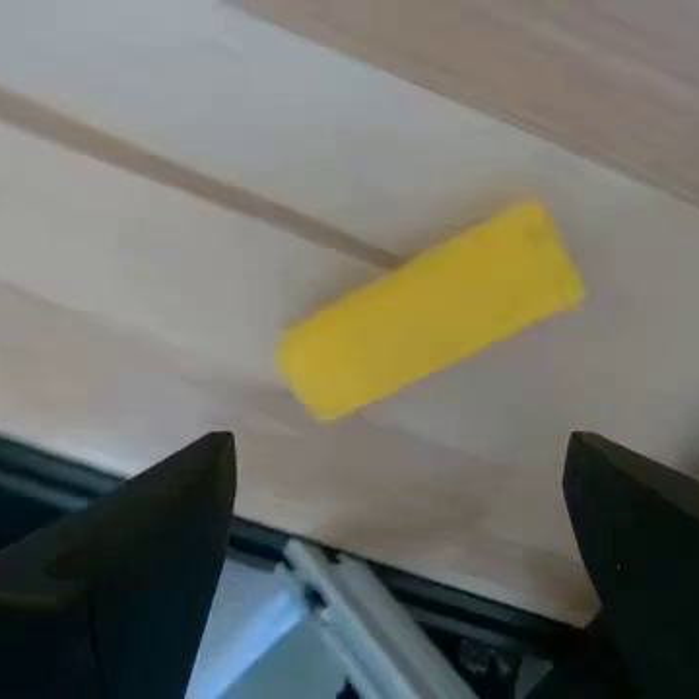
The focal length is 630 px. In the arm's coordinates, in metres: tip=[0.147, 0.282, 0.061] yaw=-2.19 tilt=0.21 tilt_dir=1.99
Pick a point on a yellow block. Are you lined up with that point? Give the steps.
Yellow block: at (494, 280)
Spot straight below the gripper: (410, 311)
Error right in the image ≈ 0.020 m
Error up in the image ≈ 0.008 m
Image right, in the arm's axes = (cos(yaw), sin(yaw)) = (cos(-2.19), sin(-2.19)) = (-0.580, -0.814)
Image up, in the arm's axes = (-sin(yaw), cos(yaw)) = (0.814, -0.580)
Move = error right × image right + error up × image up = 0.020 × (-0.580, -0.814) + 0.008 × (0.814, -0.580) = (-0.005, -0.021) m
New position = tip + move = (0.147, 0.282) + (-0.005, -0.021) = (0.142, 0.261) m
Distance to move = √((-0.005)² + (-0.021)²) = 0.022 m
Lined up (within 0.02 m)? 0.022 ≥ 0.02, so no
